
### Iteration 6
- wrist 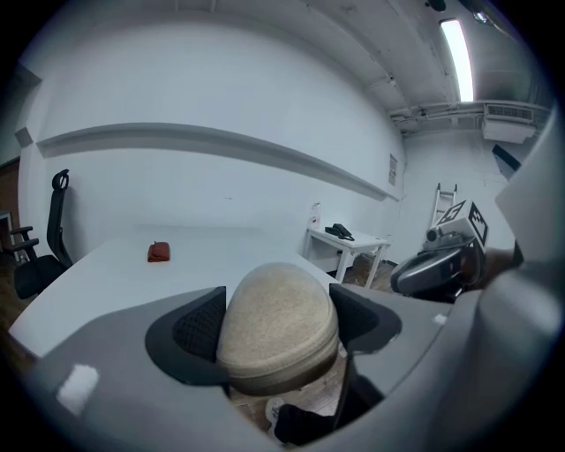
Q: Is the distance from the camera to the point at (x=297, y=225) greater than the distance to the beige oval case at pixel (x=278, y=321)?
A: yes
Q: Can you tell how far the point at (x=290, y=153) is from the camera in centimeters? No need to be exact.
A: 112 cm
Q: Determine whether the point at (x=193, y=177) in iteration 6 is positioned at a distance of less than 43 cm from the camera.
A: no

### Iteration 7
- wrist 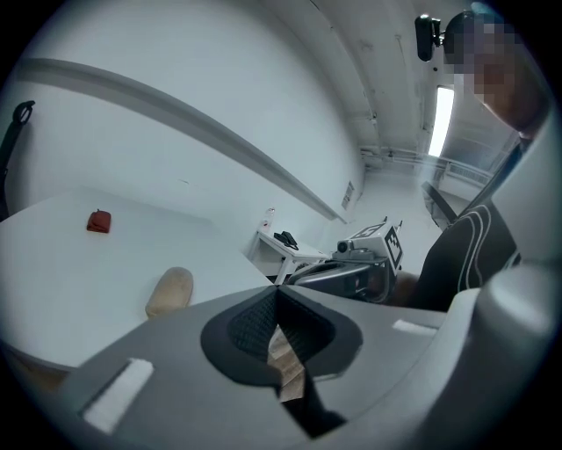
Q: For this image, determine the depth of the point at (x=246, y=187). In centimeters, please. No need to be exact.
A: 121 cm
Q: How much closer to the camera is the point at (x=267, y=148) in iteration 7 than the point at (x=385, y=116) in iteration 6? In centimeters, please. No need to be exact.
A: 59 cm
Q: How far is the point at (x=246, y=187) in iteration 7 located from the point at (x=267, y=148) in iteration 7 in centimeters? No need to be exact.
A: 41 cm
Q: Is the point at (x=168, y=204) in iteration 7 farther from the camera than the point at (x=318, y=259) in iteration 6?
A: no
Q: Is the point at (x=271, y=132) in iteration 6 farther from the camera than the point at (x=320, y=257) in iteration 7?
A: no
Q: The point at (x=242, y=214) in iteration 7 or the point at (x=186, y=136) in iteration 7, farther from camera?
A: the point at (x=242, y=214) in iteration 7
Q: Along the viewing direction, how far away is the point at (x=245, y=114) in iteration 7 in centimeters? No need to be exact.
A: 85 cm
